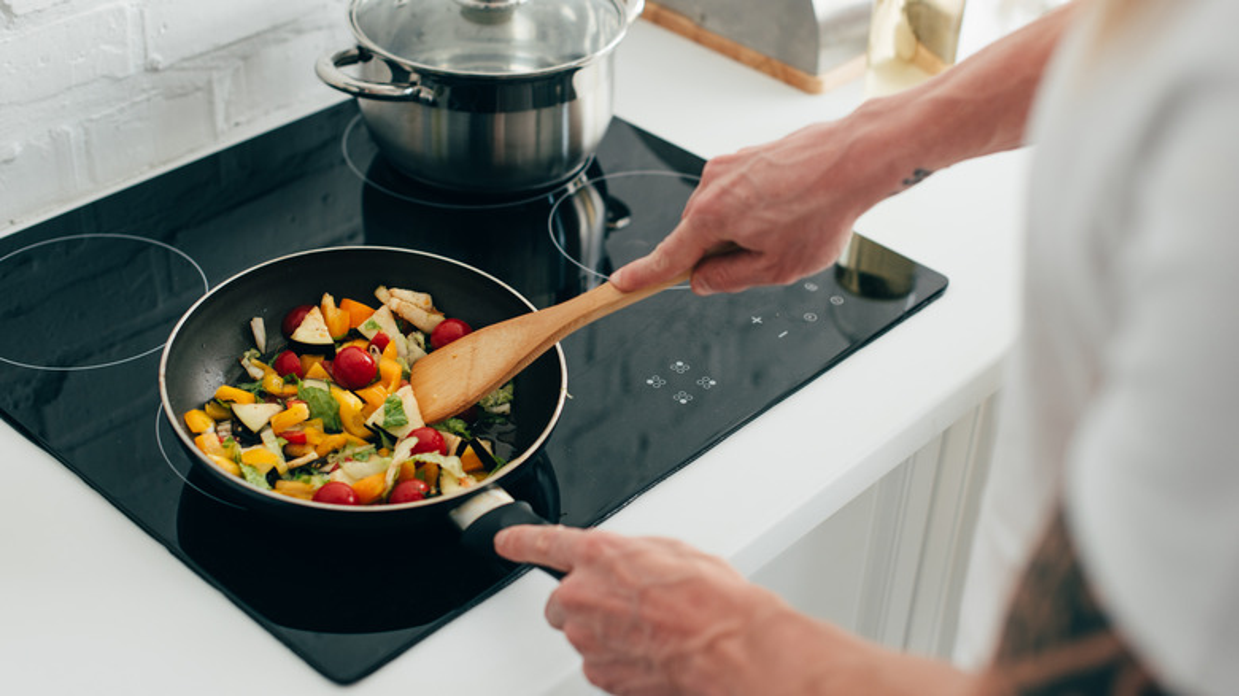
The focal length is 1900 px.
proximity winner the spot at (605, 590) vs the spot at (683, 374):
spot at (605, 590)
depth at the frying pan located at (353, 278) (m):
1.28
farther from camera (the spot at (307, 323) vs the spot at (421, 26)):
spot at (421, 26)
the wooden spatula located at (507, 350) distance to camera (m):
1.19
